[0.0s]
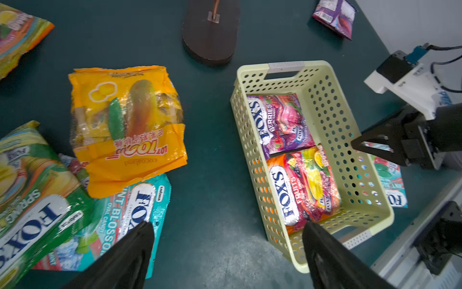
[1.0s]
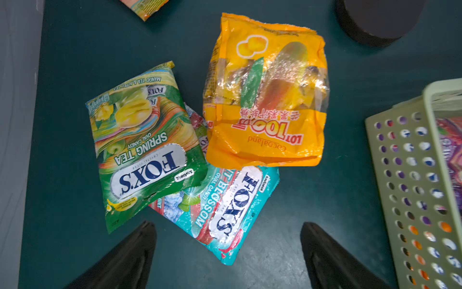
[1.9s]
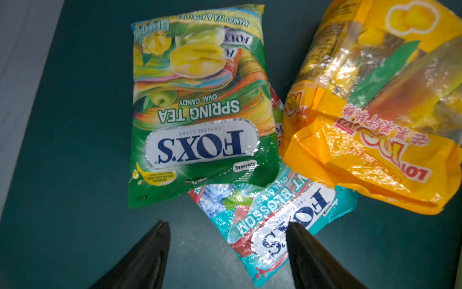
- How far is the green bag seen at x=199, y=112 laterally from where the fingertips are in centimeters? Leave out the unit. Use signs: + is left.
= 2.4
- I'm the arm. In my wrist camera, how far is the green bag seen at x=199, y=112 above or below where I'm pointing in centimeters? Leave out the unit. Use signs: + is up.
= 4.6
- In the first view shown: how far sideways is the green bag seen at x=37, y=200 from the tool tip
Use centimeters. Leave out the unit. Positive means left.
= 22.7
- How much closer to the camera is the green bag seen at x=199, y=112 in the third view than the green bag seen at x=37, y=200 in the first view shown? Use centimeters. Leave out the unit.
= 5.6
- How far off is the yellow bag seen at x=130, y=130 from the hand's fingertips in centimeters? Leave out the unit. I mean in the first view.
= 20.8
